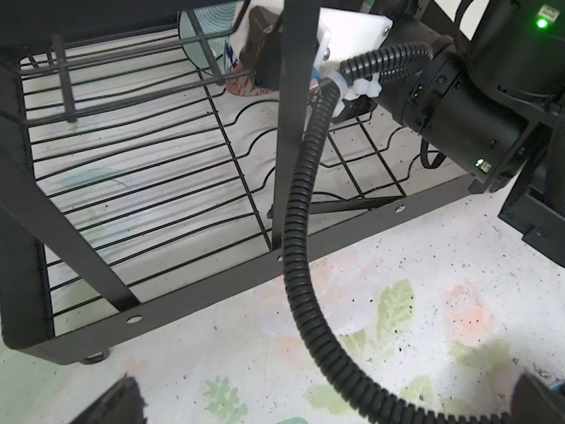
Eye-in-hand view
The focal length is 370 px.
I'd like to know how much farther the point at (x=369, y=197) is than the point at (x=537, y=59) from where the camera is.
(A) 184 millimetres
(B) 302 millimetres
A
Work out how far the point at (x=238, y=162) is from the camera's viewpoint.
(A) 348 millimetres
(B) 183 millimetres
A
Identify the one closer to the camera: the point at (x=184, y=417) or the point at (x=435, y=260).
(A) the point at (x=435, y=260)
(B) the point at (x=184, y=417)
B
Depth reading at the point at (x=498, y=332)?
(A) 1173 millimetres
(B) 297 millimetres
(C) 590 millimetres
B
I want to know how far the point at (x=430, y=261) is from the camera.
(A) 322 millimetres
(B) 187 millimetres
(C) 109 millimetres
A
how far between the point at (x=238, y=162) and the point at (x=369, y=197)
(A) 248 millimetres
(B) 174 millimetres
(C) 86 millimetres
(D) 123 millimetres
D
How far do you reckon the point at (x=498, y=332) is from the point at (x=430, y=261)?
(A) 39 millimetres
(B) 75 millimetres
B
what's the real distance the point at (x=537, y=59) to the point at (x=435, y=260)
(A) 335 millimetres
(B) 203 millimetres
B
